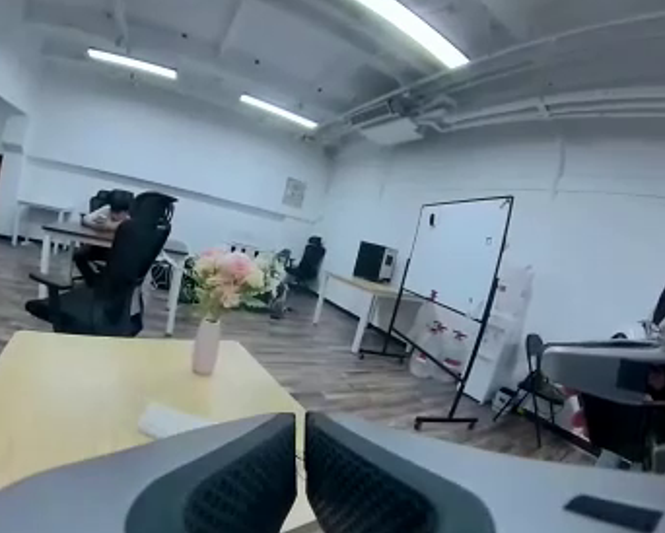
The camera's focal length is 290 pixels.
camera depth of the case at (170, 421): 0.43 m
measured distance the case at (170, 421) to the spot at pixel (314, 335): 3.25 m
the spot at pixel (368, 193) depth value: 5.30 m
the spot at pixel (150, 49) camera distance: 3.16 m
